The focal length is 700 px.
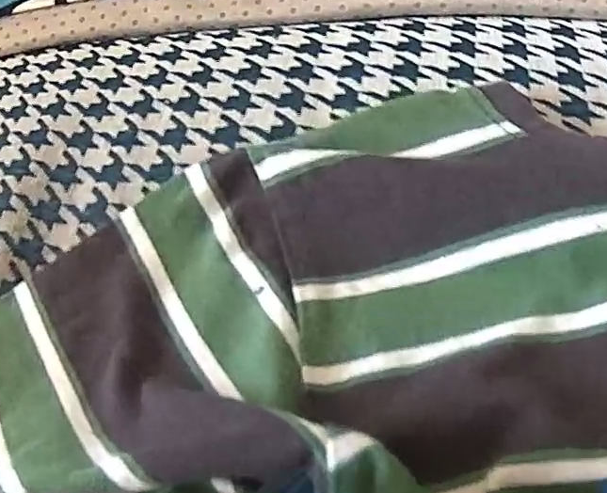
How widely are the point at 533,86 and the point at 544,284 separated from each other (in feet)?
0.384

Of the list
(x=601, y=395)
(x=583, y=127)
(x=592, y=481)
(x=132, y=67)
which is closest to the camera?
(x=592, y=481)

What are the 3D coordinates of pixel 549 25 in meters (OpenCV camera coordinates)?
(0.120, -0.115, 0.329)

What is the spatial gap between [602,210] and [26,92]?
0.296 meters

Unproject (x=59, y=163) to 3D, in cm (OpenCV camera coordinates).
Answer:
(-11.4, -4.0, 31.0)

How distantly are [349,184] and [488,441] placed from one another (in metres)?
0.105

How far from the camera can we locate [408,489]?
16.6 cm

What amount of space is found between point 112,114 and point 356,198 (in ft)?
0.486

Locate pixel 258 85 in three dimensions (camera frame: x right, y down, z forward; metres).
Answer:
(-0.023, -0.075, 0.323)

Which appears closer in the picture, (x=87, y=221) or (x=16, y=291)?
(x=16, y=291)

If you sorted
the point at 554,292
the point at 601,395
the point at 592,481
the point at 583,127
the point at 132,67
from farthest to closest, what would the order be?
1. the point at 132,67
2. the point at 583,127
3. the point at 554,292
4. the point at 601,395
5. the point at 592,481

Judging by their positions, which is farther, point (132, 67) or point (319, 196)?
point (132, 67)

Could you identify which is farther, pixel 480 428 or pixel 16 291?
pixel 16 291

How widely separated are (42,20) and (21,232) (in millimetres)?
167

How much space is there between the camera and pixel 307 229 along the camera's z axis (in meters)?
0.248

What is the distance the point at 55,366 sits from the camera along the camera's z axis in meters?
0.233

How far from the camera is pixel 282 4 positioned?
0.363m

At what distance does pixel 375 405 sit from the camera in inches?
8.04

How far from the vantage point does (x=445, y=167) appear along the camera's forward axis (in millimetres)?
242

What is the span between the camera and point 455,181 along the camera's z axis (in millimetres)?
239

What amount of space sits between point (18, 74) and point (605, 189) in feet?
1.047

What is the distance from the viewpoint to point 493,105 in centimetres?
26.2

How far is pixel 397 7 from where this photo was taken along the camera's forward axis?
34.7 centimetres
